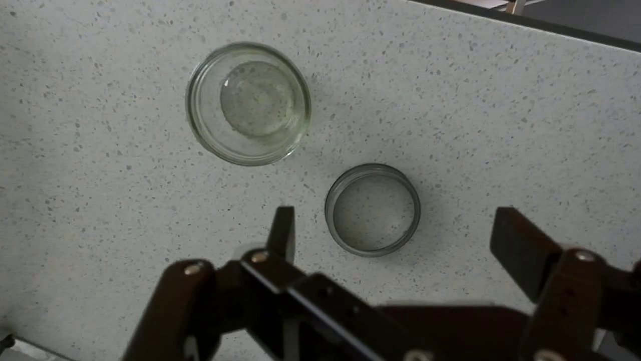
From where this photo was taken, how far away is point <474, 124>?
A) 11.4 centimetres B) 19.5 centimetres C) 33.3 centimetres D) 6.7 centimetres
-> C
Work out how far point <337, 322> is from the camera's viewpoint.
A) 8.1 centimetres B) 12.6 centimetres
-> A
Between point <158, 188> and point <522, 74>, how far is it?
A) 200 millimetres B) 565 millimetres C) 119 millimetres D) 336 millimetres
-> D
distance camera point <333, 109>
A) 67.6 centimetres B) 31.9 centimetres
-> B
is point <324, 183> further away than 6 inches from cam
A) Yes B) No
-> A
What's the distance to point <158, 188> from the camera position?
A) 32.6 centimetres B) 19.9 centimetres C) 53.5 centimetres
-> A
